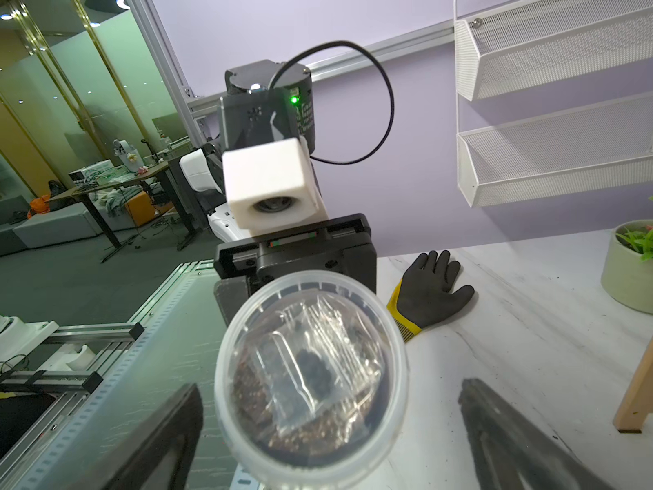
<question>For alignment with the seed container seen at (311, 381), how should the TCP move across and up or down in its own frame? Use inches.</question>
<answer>left: 0.3in, then up: 0.1in</answer>
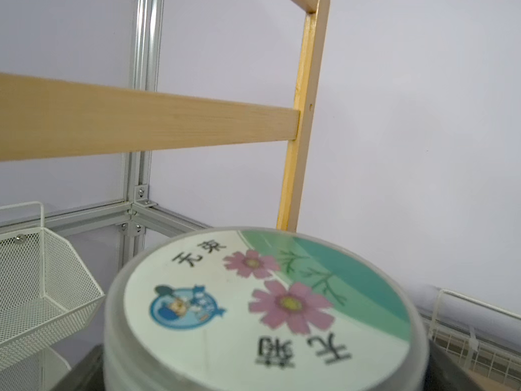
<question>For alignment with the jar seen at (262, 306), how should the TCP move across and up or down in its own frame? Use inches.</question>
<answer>right: 0.0in, then up: 0.9in</answer>
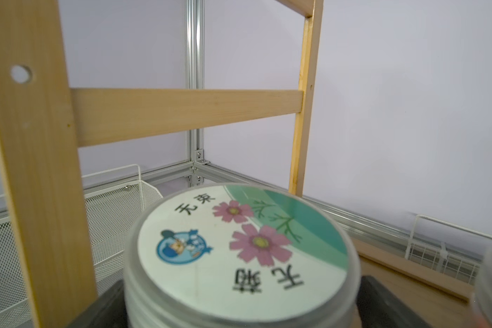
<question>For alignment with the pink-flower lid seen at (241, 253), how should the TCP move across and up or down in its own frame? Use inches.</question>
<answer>left: 0.0in, then up: 1.2in</answer>
